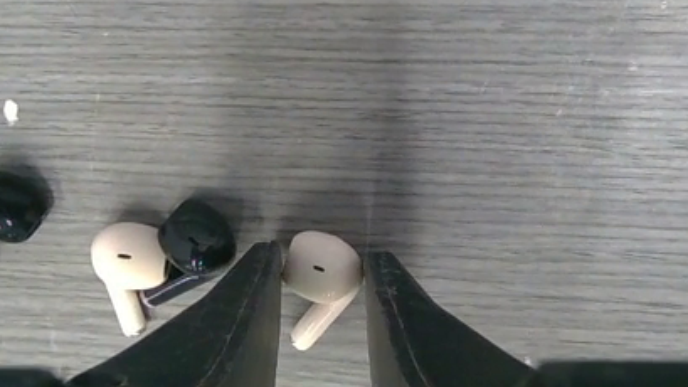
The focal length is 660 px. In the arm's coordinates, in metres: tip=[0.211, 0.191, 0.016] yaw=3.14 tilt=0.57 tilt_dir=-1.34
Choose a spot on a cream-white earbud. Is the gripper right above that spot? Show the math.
Cream-white earbud: pixel (323, 268)
Going straight down, the gripper lands at: (319, 267)
Error right in the image: about 0.001 m
Error up in the image: about 0.001 m
Image right, in the arm's axes = (cos(yaw), sin(yaw)) = (cos(3.14), sin(3.14)) = (-1.000, 0.002)
Image up, in the arm's axes = (-sin(yaw), cos(yaw)) = (-0.002, -1.000)
Move = error right * image right + error up * image up = 0.001 * (-1.000, 0.002) + 0.001 * (-0.002, -1.000) = (-0.001, -0.001) m
New position = tip + move = (0.211, 0.191) + (-0.001, -0.001) = (0.210, 0.190) m
Distance to move = sqrt((-0.001)^2 + (-0.001)^2) = 0.001 m
Lined up (within 0.02 m)? 0.001 < 0.02, so yes
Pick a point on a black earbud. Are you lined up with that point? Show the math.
Black earbud: pixel (5, 206)
Going straight down, the gripper lands at: (319, 267)
Error right in the image: about -0.070 m
Error up in the image: about 0.013 m
Image right, in the arm's axes = (cos(yaw), sin(yaw)) = (cos(3.14), sin(3.14)) = (-1.000, 0.002)
Image up, in the arm's axes = (-sin(yaw), cos(yaw)) = (-0.002, -1.000)
Move = error right * image right + error up * image up = -0.070 * (-1.000, 0.002) + 0.013 * (-0.002, -1.000) = (0.070, -0.013) m
New position = tip + move = (0.211, 0.191) + (0.070, -0.013) = (0.281, 0.178) m
Distance to move = sqrt(0.070^2 + (-0.013)^2) = 0.071 m
Lined up (within 0.02 m)? 0.071 >= 0.02, so no
